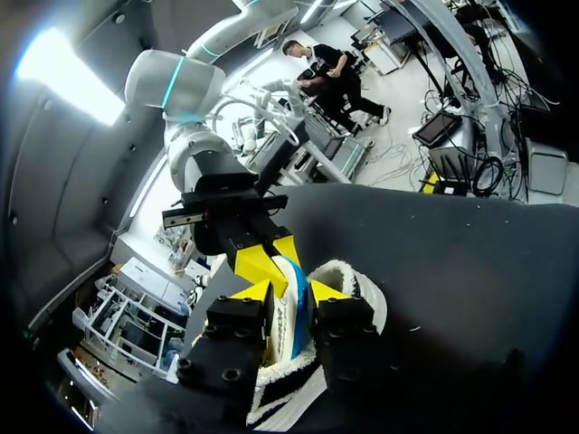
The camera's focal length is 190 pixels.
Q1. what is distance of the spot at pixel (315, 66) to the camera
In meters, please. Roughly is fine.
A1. 1.72 meters

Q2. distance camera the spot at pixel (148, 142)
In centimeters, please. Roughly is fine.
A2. 328 centimeters

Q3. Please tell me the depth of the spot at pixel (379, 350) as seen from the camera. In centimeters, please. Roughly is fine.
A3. 6 centimeters

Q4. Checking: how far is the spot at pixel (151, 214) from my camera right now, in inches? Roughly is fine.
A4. 147 inches

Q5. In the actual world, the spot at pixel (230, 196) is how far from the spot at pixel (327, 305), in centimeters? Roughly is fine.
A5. 13 centimeters

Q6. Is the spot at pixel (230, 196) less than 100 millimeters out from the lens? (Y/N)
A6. N

